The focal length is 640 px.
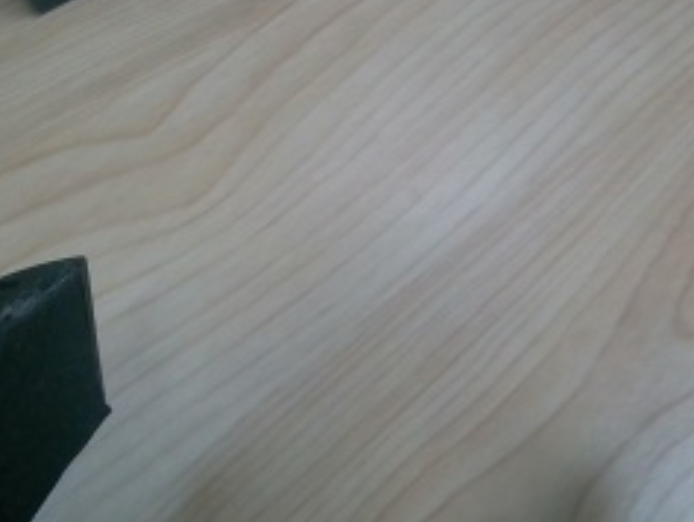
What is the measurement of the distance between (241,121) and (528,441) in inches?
3.91

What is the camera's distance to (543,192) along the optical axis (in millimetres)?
146

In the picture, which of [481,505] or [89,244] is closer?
[481,505]

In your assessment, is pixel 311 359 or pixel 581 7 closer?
pixel 311 359

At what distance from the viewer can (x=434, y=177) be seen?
0.149m

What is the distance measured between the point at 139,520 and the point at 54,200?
0.248 ft

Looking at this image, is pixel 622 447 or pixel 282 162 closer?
pixel 622 447

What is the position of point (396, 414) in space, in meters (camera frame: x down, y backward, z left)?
(0.029, -0.121, -0.009)

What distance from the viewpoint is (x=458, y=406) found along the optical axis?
0.121 meters

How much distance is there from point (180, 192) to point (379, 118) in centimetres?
5.1

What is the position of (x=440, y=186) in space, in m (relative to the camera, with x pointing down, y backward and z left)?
(-0.017, -0.147, -0.022)

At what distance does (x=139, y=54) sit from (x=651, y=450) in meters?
0.153

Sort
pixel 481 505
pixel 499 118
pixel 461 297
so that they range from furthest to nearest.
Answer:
pixel 499 118
pixel 461 297
pixel 481 505

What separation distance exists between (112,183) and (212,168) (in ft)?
0.077

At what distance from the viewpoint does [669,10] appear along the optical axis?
175 millimetres

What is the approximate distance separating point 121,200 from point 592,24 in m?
0.132

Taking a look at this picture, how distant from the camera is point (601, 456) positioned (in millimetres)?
116

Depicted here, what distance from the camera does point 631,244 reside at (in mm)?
138

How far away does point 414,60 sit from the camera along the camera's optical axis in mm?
167

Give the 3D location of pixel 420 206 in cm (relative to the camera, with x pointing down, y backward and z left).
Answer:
(-1.2, -14.4, -1.7)

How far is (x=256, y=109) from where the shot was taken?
0.525 feet

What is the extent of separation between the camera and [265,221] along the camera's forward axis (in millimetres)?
143

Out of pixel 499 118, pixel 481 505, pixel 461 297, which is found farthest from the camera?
pixel 499 118
